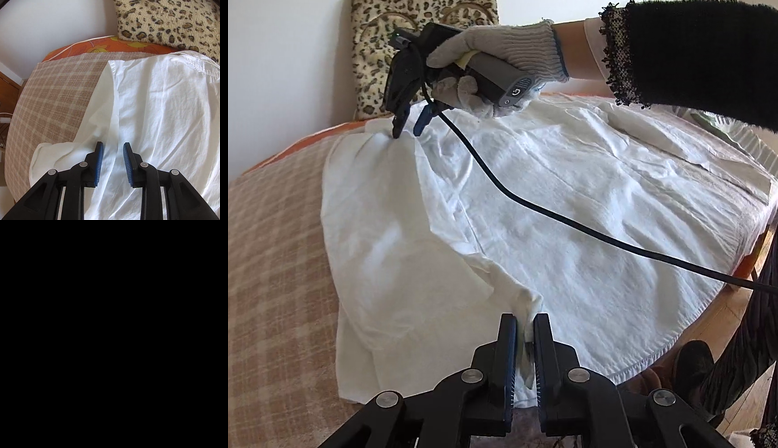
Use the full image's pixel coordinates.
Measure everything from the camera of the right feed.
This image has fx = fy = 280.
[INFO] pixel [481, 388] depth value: 0.069 meters
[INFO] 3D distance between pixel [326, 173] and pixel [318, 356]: 0.215 meters
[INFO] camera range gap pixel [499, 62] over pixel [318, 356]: 0.075 meters
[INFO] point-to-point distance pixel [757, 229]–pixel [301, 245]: 0.575 meters
